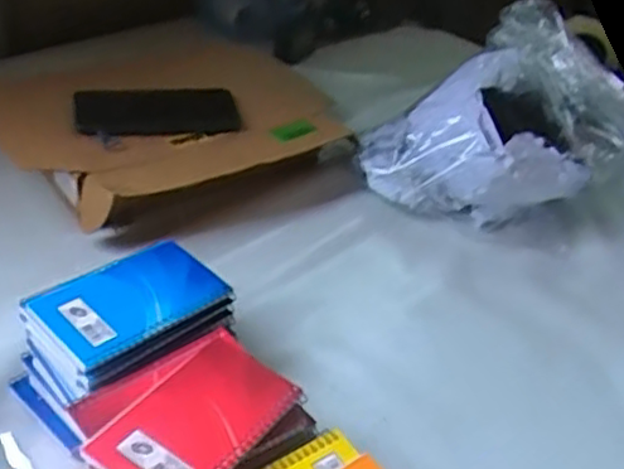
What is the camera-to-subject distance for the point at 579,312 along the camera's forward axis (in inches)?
29.00

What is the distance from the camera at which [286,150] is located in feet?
2.61

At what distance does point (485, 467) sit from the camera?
585mm

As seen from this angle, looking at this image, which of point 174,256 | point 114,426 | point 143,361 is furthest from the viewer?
point 174,256

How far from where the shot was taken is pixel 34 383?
1.883ft

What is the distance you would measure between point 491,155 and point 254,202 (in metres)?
0.25

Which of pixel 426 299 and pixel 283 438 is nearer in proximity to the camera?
pixel 283 438

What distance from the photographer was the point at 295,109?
2.846 feet

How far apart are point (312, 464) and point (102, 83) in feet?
1.65

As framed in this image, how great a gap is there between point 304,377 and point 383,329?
10.3 centimetres

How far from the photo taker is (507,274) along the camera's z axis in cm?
77.0

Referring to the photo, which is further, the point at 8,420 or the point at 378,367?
the point at 378,367

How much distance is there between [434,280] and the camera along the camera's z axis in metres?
0.76

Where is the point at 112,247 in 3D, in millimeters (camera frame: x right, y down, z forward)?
(-195, 13, 738)

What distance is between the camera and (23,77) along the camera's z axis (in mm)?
949

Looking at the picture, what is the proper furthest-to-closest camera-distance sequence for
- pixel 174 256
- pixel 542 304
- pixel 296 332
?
pixel 542 304, pixel 296 332, pixel 174 256

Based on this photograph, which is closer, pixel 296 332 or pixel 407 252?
pixel 296 332

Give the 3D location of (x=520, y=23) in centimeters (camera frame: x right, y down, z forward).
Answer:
(24.1, -24.4, 86.7)

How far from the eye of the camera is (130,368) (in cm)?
54.2

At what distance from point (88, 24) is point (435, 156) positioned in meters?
0.66

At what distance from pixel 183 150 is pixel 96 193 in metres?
0.12

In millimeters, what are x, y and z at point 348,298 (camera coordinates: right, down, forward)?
(35, 60, 715)

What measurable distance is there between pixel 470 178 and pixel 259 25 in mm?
494
